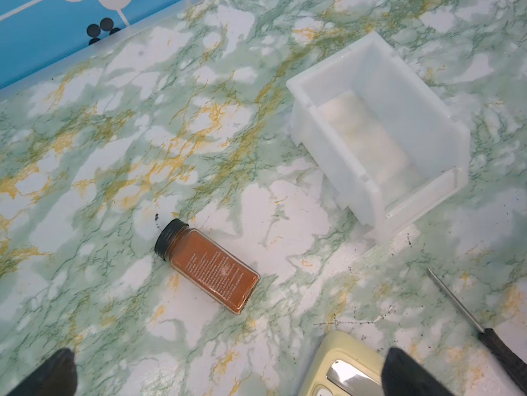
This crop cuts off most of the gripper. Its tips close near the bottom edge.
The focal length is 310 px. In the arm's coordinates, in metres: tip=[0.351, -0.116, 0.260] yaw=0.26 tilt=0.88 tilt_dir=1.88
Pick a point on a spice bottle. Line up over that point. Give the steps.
Spice bottle: at (205, 263)
Going straight down, the gripper lands at: (233, 344)
Gap right in the image ≈ -0.025 m
Gap up in the image ≈ 0.068 m
Image right, in the arm's axes = (cos(yaw), sin(yaw)) = (cos(0.26), sin(0.26)) = (0.966, 0.257)
Image up, in the arm's axes = (-sin(yaw), cos(yaw)) = (-0.257, 0.966)
Move = gap right × image right + gap up × image up = -0.025 × (0.966, 0.257) + 0.068 × (-0.257, 0.966) = (-0.042, 0.059) m
Goal = tip + move = (0.351, -0.116) + (-0.042, 0.059) = (0.309, -0.057) m
Length of the move = √((-0.042)² + 0.059²) = 0.072 m
Already lined up (within 0.02 m)? 0.072 ≥ 0.02, so no
